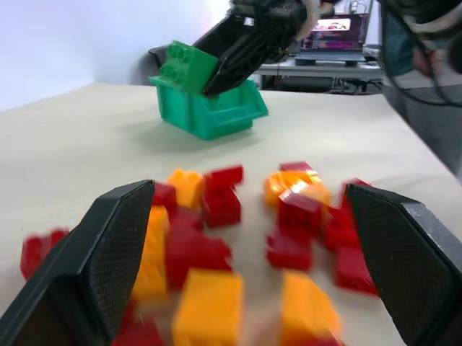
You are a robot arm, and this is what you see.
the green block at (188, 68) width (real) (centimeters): 3.6
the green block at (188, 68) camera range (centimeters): 21.5
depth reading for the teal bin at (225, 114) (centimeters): 45.7
